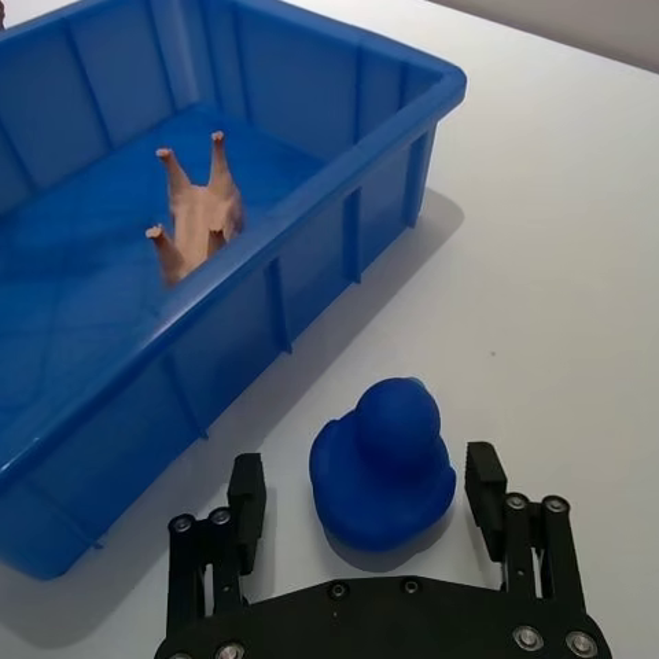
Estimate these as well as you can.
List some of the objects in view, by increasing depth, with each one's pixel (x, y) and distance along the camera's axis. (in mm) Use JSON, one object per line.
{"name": "blue rubber duck", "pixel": [382, 474], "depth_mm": 159}
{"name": "brown figurine", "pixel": [206, 218], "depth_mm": 219}

